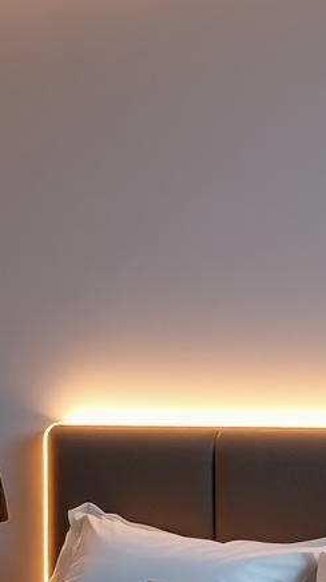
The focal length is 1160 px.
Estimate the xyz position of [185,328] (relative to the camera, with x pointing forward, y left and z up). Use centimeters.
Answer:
(354, -7, -11)

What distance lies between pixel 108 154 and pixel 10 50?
53cm

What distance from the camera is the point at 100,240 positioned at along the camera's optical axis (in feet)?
12.2

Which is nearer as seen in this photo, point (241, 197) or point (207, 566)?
point (207, 566)

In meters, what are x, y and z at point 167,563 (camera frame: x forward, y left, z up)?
(2.94, -0.01, -0.70)

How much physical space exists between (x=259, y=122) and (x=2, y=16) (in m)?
1.04

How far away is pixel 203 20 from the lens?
3.58 m

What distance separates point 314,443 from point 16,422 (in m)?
1.12

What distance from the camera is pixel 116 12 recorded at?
148 inches

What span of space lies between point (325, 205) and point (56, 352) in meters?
1.01

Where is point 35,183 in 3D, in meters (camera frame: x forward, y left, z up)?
(3.85, 0.41, 0.34)

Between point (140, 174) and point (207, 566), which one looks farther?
point (140, 174)

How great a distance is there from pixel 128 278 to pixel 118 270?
1.9 inches

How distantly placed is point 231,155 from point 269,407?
752 mm

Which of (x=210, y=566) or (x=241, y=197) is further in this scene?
(x=241, y=197)

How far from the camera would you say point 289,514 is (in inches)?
124

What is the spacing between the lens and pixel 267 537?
10.5 ft

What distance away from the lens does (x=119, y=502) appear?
3.45 metres

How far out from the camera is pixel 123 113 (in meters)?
3.70

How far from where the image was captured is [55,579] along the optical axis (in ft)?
10.8

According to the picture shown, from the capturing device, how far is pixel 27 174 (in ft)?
12.7
